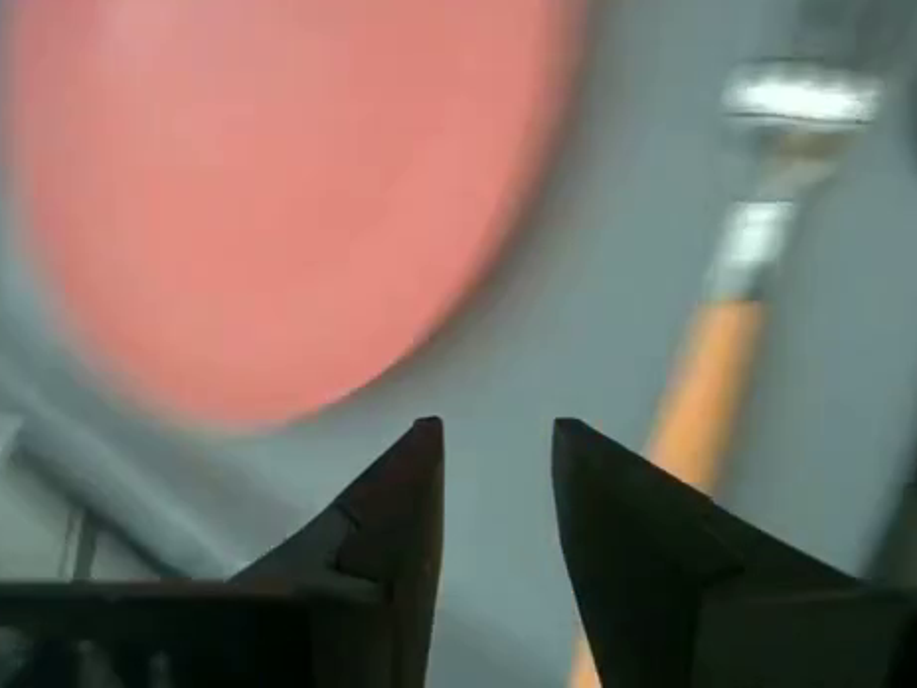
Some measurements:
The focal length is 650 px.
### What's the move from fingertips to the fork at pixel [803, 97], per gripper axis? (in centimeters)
right 6.6 cm, then up 5.5 cm, then forward 5.0 cm

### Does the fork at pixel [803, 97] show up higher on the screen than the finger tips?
yes

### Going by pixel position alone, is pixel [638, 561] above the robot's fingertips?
no

